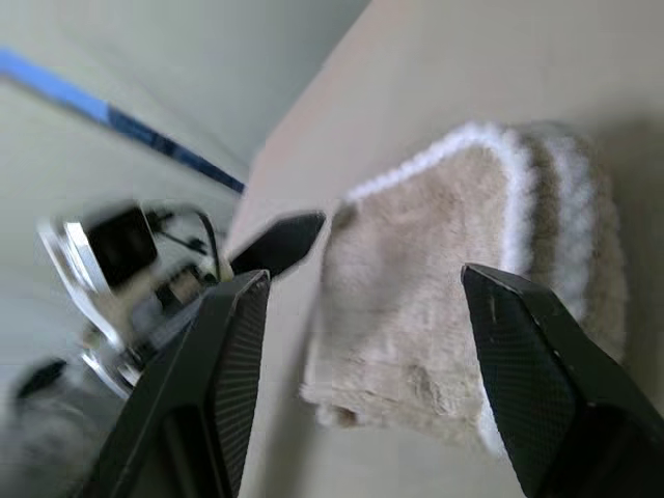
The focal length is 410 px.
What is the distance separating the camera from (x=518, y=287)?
0.08m

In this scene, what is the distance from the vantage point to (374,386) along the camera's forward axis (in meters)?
0.19

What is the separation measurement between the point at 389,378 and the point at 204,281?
11.7 cm

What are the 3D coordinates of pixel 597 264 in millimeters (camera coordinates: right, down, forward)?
(77, 5, 115)

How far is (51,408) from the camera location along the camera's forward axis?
0.24 metres

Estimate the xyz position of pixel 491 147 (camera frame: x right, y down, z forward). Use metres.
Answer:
(0.060, -0.037, 0.148)

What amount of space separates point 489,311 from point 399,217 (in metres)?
0.13

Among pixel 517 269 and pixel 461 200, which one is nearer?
pixel 517 269

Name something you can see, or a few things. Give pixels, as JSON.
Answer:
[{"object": "towel", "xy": [445, 301]}]

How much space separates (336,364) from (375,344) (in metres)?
0.03

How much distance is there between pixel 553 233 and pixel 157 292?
19.5 cm

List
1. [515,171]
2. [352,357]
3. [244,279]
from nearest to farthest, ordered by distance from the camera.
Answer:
[244,279] → [515,171] → [352,357]

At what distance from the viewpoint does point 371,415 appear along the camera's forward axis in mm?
188

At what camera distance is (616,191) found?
138mm

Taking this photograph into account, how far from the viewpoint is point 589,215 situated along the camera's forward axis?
0.12 m

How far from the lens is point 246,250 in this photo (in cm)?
24.5

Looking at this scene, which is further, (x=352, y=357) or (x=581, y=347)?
(x=352, y=357)

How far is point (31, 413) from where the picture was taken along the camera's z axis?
241 mm
